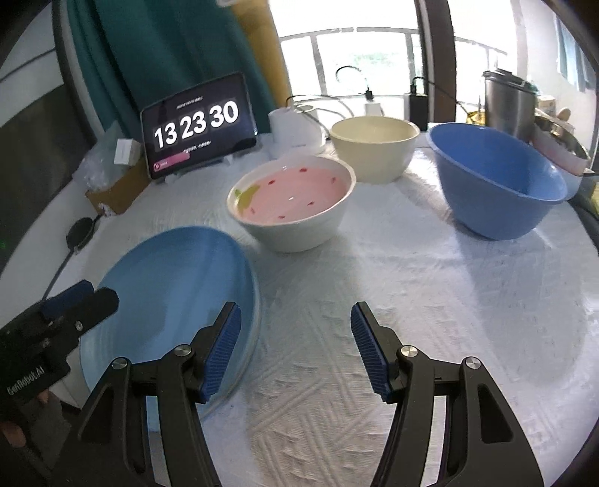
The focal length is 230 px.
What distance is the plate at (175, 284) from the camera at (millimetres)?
211
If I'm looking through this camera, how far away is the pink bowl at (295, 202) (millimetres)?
260
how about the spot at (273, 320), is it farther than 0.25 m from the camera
nope
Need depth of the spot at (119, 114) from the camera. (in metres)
0.398
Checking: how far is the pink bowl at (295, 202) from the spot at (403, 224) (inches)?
4.8
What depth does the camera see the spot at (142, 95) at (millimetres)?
386
